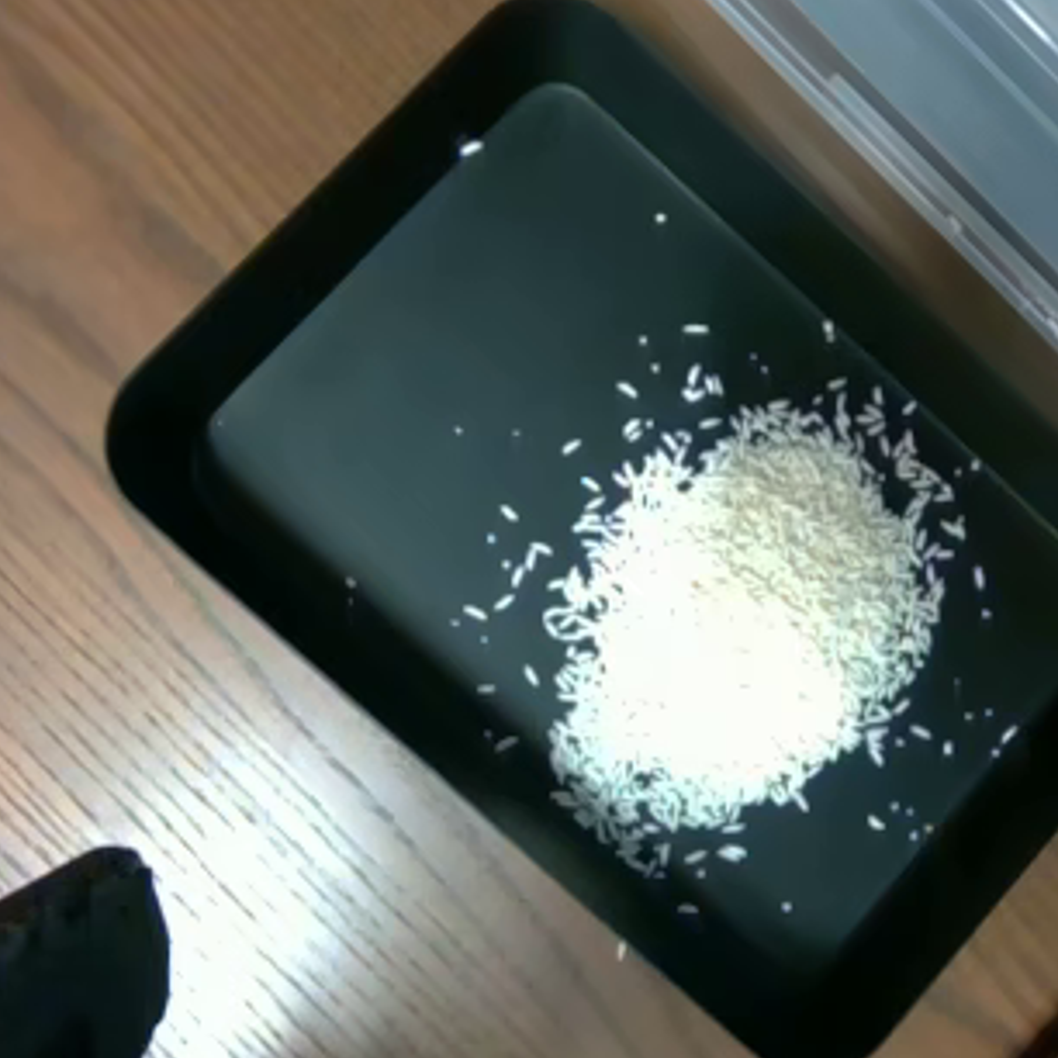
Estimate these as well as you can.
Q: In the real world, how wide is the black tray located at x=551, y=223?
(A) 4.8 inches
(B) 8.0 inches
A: B
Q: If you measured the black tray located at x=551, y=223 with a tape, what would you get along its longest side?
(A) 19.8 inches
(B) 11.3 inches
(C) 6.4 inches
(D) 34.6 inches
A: B
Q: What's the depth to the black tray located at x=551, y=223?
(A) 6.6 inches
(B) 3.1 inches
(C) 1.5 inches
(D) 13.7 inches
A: D
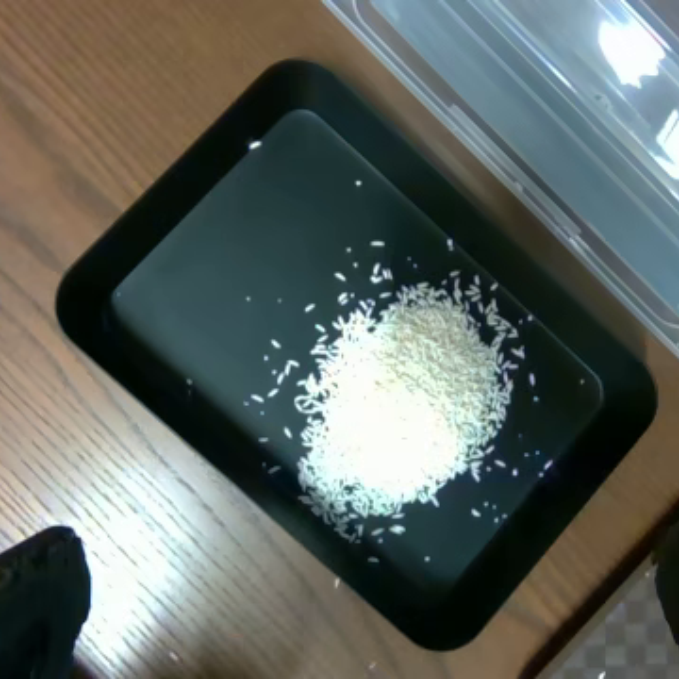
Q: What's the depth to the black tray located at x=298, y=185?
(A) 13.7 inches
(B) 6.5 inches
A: A
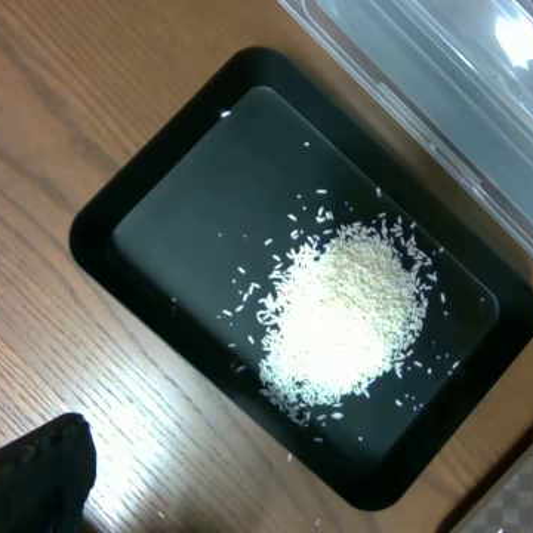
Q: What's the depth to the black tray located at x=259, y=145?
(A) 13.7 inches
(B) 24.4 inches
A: A
